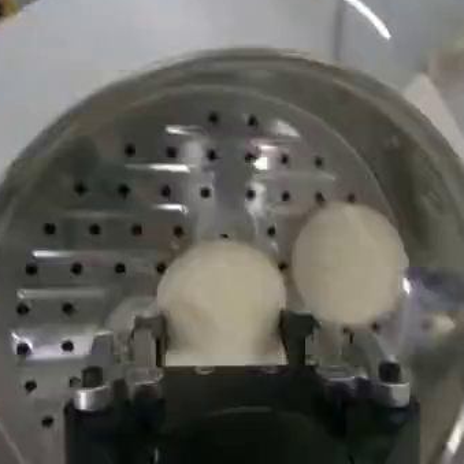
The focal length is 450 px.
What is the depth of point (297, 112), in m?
0.283
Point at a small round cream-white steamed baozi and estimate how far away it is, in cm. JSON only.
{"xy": [222, 297], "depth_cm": 18.1}
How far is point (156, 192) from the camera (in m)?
0.265
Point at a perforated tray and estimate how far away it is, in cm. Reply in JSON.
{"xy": [93, 253], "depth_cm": 25.7}
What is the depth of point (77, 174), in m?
0.250
